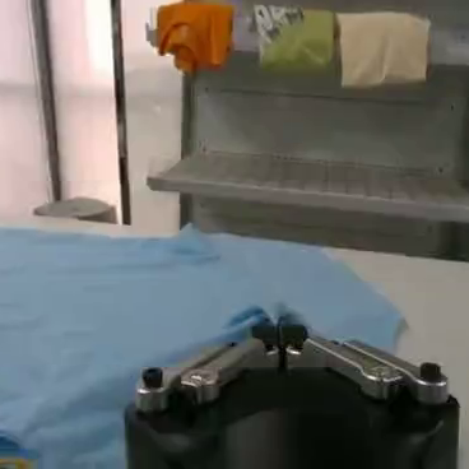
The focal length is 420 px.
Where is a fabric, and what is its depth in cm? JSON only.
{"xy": [382, 38], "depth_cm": 93.9}
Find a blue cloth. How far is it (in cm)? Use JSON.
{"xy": [14, 323], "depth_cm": 35.8}
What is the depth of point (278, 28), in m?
0.960
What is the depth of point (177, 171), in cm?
119.4
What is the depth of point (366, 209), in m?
1.062
